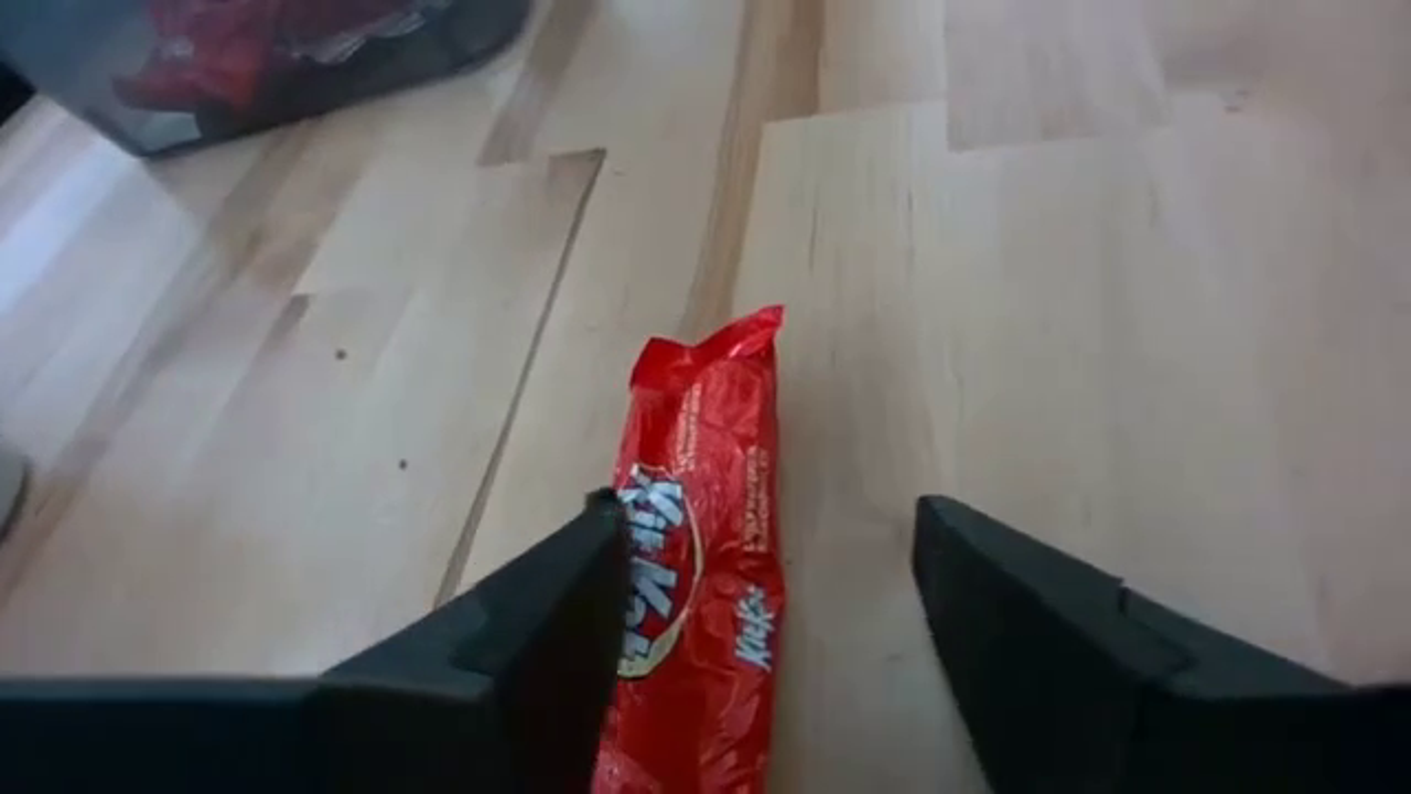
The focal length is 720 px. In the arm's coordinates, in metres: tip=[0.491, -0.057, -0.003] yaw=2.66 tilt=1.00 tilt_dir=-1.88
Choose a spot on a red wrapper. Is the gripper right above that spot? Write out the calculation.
Red wrapper: at (697, 455)
Where the gripper would land: (777, 528)
Offset right in the image ≈ -0.008 m
Offset up in the image ≈ 0.004 m
Image right, in the arm's axes = (cos(yaw), sin(yaw)) = (cos(2.66), sin(2.66)) = (-0.886, 0.463)
Image up, in the arm's axes = (-sin(yaw), cos(yaw)) = (-0.463, -0.886)
Move = offset right × image right + offset up × image up = -0.008 × (-0.886, 0.463) + 0.004 × (-0.463, -0.886) = (0.005, -0.007) m
New position = tip + move = (0.491, -0.057) + (0.005, -0.007) = (0.496, -0.064) m
Length of the move = √(0.005² + (-0.007)²) = 0.009 m
Lined up (within 0.02 m)? 0.009 < 0.02, so yes
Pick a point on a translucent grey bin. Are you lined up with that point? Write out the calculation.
Translucent grey bin: at (184, 73)
Where the gripper would land: (777, 528)
Offset right in the image ≈ -0.195 m
Offset up in the image ≈ 0.190 m
Image right, in the arm's axes = (cos(yaw), sin(yaw)) = (cos(2.66), sin(2.66)) = (-0.886, 0.463)
Image up, in the arm's axes = (-sin(yaw), cos(yaw)) = (-0.463, -0.886)
Move = offset right × image right + offset up × image up = -0.195 × (-0.886, 0.463) + 0.190 × (-0.463, -0.886) = (0.085, -0.259) m
New position = tip + move = (0.491, -0.057) + (0.085, -0.259) = (0.576, -0.316) m
Length of the move = √(0.085² + (-0.259)²) = 0.273 m
Lined up (within 0.02 m)? 0.273 ≥ 0.02, so no
